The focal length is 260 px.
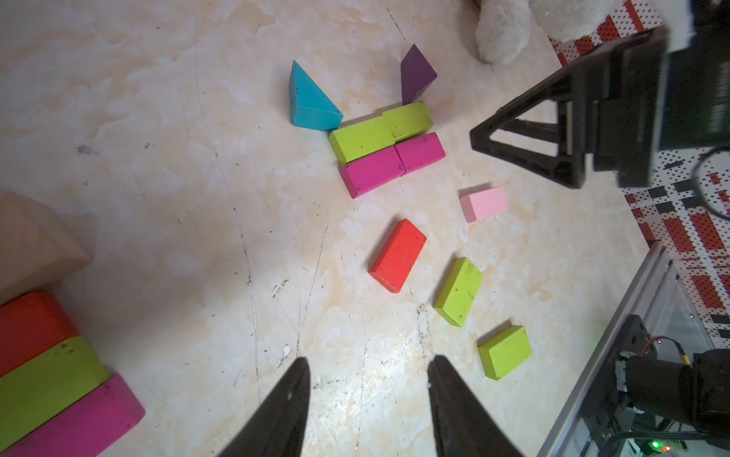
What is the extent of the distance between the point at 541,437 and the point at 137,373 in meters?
0.382

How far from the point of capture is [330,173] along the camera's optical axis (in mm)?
240

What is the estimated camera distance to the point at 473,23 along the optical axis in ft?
1.253

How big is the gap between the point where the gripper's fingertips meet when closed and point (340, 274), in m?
0.133

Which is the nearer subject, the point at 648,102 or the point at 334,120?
the point at 648,102

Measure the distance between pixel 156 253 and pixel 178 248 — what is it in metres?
0.012

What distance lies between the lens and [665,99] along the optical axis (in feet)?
0.421

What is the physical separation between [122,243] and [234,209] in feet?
0.226

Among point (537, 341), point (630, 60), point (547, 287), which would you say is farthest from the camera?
point (547, 287)

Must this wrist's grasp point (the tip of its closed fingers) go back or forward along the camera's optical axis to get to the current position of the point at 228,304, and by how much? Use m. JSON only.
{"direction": "forward", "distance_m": 0.091}

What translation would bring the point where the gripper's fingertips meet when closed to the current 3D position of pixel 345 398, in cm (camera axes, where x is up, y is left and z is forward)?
(-8.0, 1.9, 11.2)

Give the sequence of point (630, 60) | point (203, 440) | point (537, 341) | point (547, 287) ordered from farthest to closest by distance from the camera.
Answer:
1. point (547, 287)
2. point (537, 341)
3. point (203, 440)
4. point (630, 60)

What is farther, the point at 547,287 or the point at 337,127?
the point at 547,287

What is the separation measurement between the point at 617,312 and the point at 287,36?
0.564 meters

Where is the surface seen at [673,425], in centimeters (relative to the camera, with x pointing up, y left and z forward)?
(-22.7, -36.9, 31.0)

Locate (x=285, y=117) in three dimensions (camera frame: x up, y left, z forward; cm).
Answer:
(9.2, 7.6, 23.2)

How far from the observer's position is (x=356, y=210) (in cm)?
24.4

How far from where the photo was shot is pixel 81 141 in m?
0.170

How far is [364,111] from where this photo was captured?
0.269 metres

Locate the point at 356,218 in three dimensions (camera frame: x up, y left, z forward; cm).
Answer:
(0.7, 1.2, 24.2)

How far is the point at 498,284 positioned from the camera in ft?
0.988

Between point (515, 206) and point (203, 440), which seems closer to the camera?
point (203, 440)

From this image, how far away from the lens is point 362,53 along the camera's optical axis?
0.928 ft

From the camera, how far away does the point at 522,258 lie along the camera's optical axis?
327 millimetres

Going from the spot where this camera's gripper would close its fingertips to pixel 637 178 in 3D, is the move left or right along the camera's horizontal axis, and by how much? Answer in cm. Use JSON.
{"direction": "right", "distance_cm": 13.7}

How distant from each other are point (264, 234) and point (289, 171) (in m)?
0.056

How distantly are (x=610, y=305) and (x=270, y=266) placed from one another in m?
0.485
